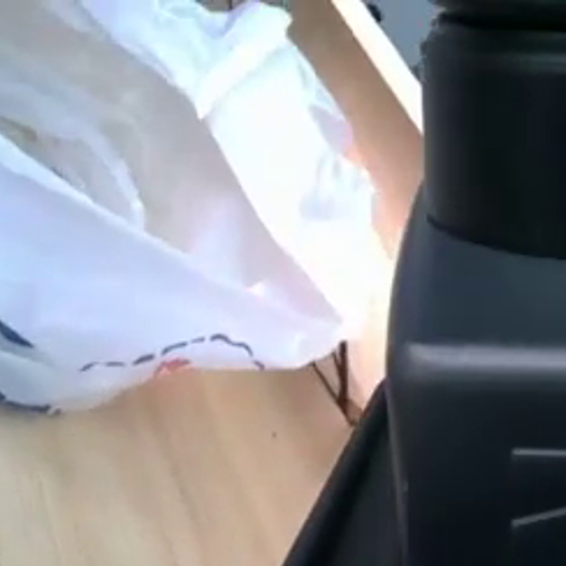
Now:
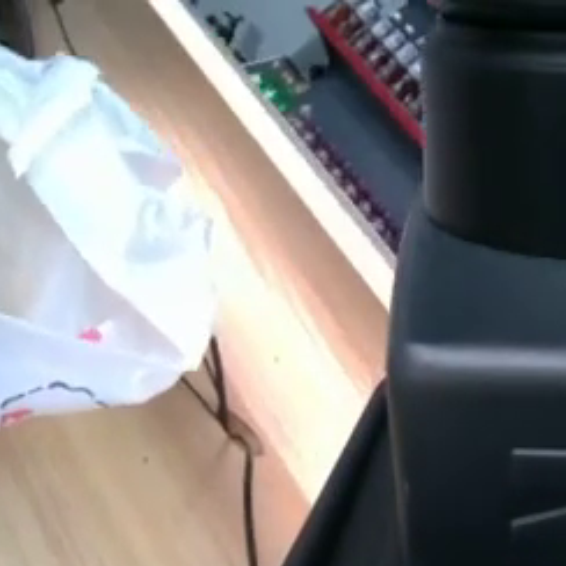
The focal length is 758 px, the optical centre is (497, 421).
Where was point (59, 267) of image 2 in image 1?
[213, 224]
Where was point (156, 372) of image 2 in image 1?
[314, 336]
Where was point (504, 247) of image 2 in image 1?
on the gripper
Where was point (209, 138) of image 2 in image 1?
[353, 123]
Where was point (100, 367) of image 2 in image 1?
[262, 324]
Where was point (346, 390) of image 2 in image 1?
hidden
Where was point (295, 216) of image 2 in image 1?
hidden
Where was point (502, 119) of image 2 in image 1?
on the gripper
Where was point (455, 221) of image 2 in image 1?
on the gripper
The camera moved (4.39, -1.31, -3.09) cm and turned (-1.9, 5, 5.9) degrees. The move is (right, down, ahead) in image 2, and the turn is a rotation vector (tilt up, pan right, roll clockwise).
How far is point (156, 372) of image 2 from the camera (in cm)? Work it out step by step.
Match in image 1: (314, 336)
Lens distortion: small
Without the rotation = (314, 336) rotated by (1.9, -5, -5.9) degrees = (232, 331)
Shift in x = 232 - 156 = 76 px
Pixels from centre = 232 - 497 = -265 px
Depth = (focal length * move right - pixels from centre * move ahead) / shift = (758 * 4.39 - (-265) * (-3.09)) / 76 = (3327.62 - 818.85) / 76 = 2508.77 / 76 = 33.0 cm
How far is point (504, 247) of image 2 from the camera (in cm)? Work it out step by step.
Match in image 1: it moves with the camera, so can't triangulate
Depth by eye ~ 6.8 cm
